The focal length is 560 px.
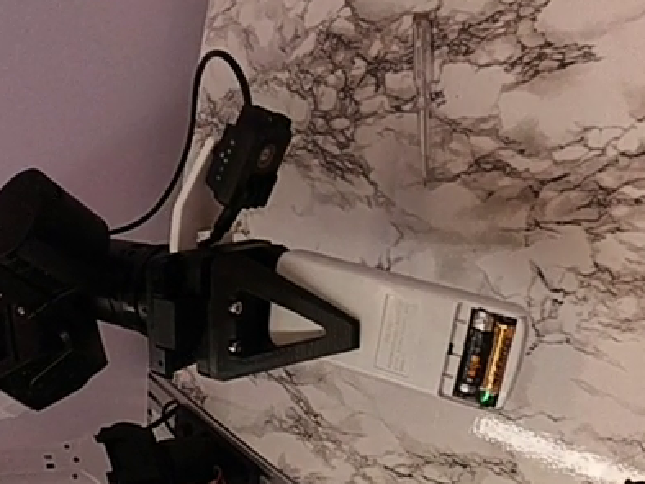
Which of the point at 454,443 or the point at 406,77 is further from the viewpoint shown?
the point at 406,77

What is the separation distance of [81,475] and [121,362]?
0.986 ft

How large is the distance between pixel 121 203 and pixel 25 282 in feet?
1.558

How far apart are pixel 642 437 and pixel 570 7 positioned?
262 mm

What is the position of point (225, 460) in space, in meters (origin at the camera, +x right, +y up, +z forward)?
(-0.113, -0.247, 0.603)

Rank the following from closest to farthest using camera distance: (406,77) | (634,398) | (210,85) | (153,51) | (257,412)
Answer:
(634,398)
(406,77)
(257,412)
(210,85)
(153,51)

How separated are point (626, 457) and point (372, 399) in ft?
0.694

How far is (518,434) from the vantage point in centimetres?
33.1

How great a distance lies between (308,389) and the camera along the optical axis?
19.79 inches

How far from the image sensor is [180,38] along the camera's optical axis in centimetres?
77.1

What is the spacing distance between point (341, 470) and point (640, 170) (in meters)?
0.345

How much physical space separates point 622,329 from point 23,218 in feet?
1.104

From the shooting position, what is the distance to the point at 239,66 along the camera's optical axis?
0.624 m

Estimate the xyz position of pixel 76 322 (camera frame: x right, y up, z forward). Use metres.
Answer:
(-0.162, -0.052, 0.345)

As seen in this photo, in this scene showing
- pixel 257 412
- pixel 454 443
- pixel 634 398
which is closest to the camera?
pixel 634 398

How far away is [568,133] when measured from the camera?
1.024 feet

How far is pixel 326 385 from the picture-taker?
484 millimetres

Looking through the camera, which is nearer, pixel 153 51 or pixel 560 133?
pixel 560 133

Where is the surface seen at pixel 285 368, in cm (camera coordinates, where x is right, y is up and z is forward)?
(-3.6, -12.1, 53.2)

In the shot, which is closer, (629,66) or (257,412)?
(629,66)

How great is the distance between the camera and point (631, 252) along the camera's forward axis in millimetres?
279

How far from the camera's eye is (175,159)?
791 millimetres

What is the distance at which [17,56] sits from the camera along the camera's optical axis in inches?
25.18
